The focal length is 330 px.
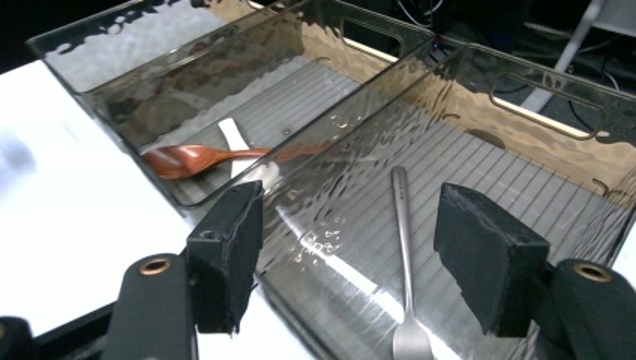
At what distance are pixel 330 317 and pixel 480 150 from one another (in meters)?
0.200

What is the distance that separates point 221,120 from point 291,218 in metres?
0.176

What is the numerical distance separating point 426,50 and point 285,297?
0.794 ft

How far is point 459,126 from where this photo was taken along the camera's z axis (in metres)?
0.321

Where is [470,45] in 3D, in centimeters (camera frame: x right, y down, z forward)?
(13.2, -11.6, 28.0)

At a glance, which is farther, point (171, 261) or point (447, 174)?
point (447, 174)

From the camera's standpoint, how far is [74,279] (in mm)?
249

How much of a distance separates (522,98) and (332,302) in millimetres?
1441

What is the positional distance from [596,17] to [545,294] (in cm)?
159.7

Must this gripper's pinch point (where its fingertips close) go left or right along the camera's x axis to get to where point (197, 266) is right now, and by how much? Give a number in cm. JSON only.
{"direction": "left", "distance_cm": 3.4}

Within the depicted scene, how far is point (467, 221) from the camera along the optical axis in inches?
3.29

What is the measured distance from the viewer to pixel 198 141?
1.101ft

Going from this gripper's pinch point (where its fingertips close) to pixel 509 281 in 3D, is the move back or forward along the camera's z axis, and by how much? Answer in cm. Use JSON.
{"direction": "back", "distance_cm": 4.4}

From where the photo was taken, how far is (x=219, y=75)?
1.138 ft

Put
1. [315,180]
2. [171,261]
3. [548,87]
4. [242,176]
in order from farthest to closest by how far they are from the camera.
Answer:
[548,87] → [315,180] → [242,176] → [171,261]

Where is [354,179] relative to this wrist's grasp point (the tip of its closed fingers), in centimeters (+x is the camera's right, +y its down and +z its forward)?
(2.1, -0.7, 15.2)

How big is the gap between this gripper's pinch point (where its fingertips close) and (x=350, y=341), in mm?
134

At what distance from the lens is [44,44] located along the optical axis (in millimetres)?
353

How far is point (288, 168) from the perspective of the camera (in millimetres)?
231

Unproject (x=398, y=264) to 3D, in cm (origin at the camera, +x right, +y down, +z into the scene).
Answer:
(5.8, 6.1, 23.4)

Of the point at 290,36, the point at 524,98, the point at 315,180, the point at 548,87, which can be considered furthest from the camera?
the point at 524,98

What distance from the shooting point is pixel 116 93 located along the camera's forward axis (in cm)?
28.8

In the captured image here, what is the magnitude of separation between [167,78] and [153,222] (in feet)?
0.451

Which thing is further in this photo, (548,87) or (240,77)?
(240,77)

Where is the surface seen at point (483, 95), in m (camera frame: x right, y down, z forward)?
(0.151, -0.077, 0.294)

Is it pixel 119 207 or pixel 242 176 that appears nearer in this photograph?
pixel 242 176

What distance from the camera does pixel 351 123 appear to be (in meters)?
0.264
